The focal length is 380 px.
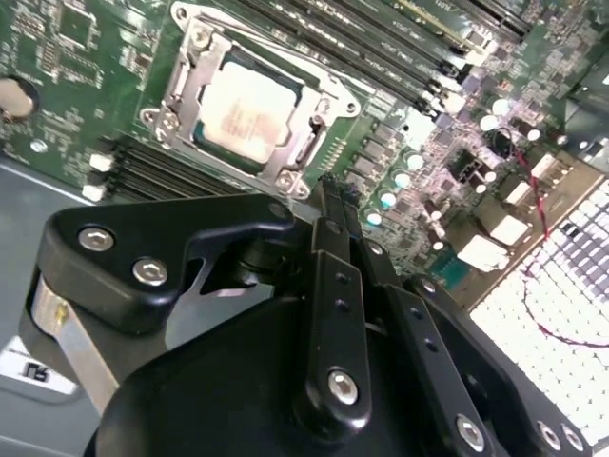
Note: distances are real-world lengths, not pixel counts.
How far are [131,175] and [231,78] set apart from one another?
8.4 centimetres

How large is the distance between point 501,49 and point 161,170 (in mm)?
190

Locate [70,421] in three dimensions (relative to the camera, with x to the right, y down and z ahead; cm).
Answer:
(-8.3, 7.0, 13.4)

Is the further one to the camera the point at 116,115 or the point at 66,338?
the point at 116,115

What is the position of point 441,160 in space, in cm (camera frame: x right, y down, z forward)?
(7.8, -3.7, 21.2)

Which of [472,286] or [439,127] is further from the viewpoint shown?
[472,286]

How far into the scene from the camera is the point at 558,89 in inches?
7.52

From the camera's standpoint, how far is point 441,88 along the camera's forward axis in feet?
0.60

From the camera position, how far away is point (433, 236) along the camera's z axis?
9.15 inches

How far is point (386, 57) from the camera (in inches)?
7.23

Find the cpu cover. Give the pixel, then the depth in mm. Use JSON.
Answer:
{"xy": [190, 90], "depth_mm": 190}

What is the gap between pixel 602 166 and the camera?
0.18 metres

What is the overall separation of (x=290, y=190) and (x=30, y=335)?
15.5cm

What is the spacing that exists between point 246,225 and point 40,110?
0.584 ft

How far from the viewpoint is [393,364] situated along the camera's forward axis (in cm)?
8.2

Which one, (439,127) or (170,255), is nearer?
(170,255)

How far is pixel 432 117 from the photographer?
0.19 meters

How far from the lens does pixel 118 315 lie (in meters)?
0.07
